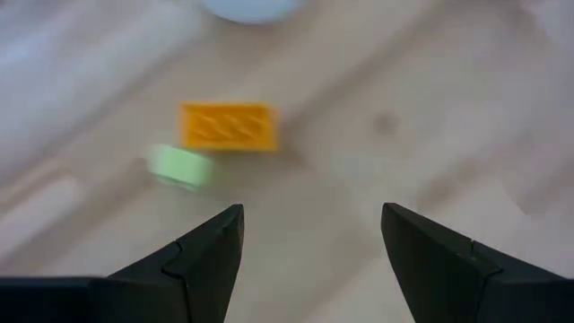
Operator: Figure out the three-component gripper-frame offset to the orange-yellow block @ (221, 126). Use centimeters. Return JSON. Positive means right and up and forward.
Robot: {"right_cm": -5.8, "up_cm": 1.1, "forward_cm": 10.4}
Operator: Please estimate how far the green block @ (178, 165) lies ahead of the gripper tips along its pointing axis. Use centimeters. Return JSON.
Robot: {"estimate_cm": 8.1}
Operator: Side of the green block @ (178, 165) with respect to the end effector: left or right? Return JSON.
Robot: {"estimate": "left"}
